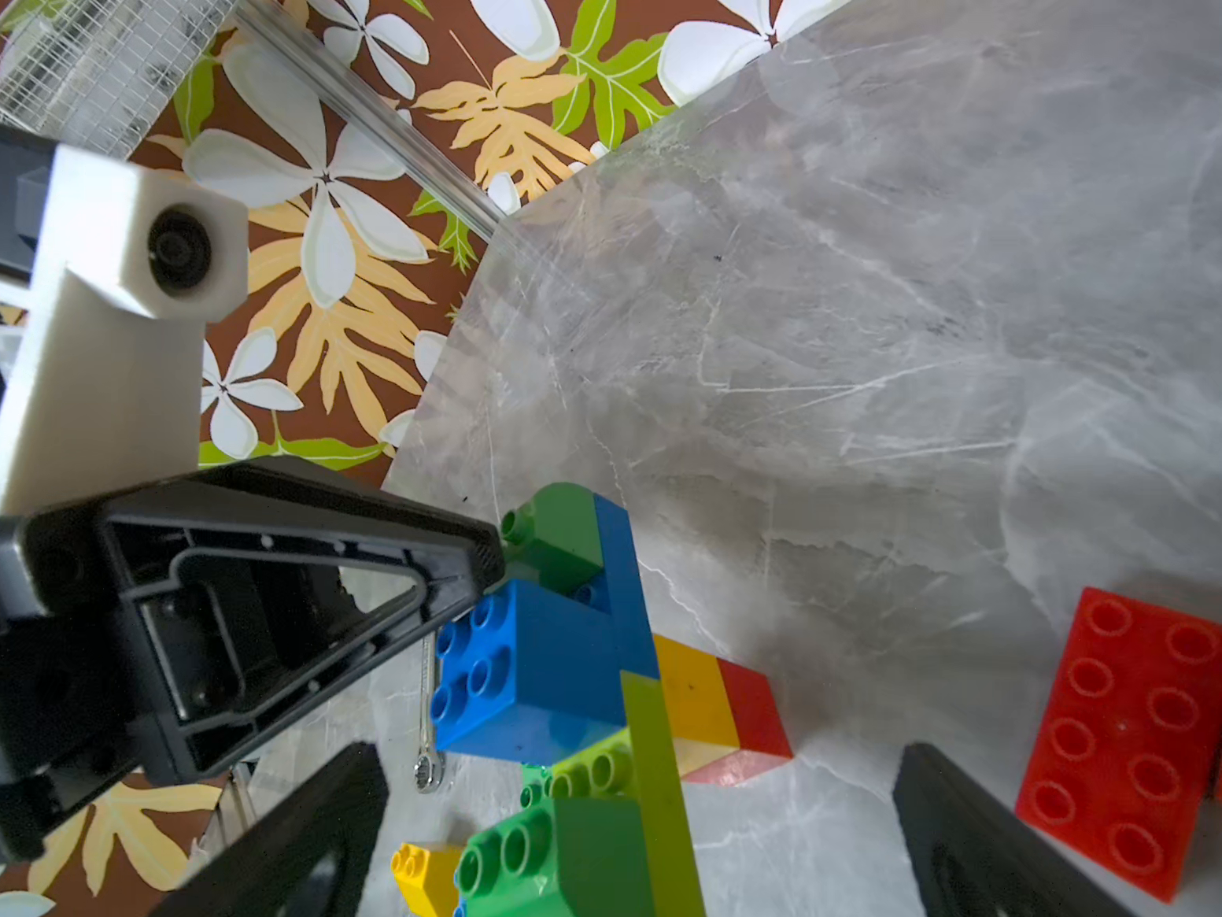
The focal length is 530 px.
Prompt: Given the small green brick at (x=553, y=877), is the lego at (x=1135, y=716) left or right of it in the image?
1: left
2: right
Response: 2

Prompt: To reach the small green brick at (x=553, y=877) in this image, which way should the blue brick at (x=526, y=700) go vertically?
1: up
2: down
Response: 2

Prompt: Along the horizontal axis of the image, is the lego at (x=1135, y=716) left or right of the blue brick at (x=526, y=700)?
1: right
2: left
Response: 1

